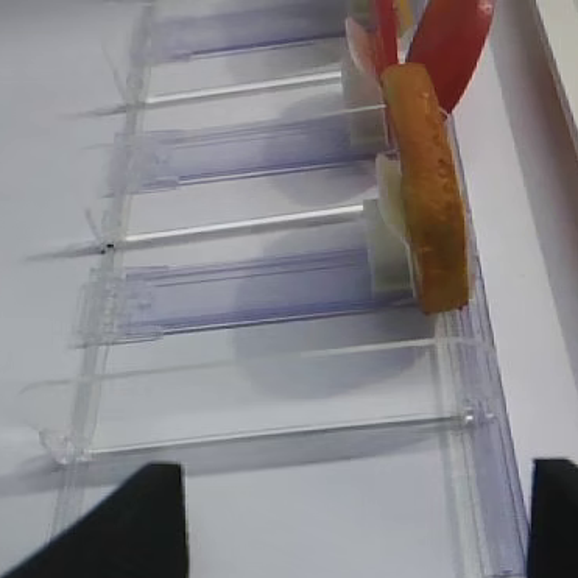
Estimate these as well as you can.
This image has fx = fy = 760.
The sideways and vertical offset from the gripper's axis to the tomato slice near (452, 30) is 2 in to the right and 3 in up.
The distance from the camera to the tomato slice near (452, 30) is 14 in.
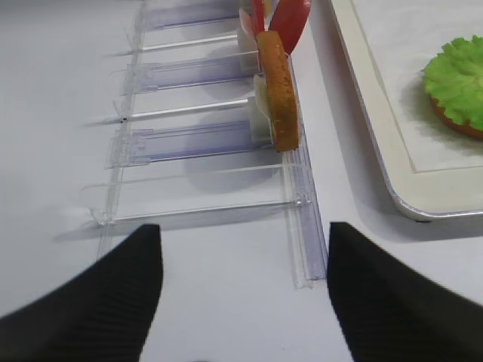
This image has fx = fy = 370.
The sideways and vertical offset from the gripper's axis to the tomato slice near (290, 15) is 2 in to the right and 3 in up.
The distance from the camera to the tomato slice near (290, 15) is 14 in.
